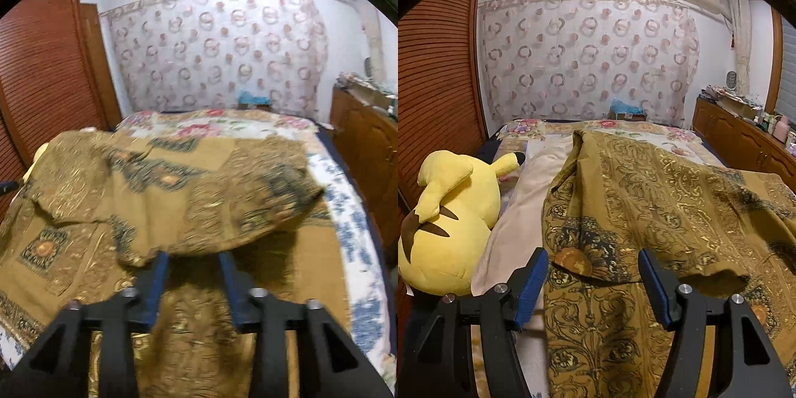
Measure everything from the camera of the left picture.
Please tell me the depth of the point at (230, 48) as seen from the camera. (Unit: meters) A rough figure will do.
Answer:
1.39 m.
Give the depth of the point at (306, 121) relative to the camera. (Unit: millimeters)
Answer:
1152 mm.
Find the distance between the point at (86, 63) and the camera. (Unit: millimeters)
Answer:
883 mm.
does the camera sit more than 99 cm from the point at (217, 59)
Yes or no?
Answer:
Yes.
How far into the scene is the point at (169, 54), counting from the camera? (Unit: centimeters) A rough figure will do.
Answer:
152 cm.
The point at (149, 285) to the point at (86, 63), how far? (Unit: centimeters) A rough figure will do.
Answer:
146 cm.
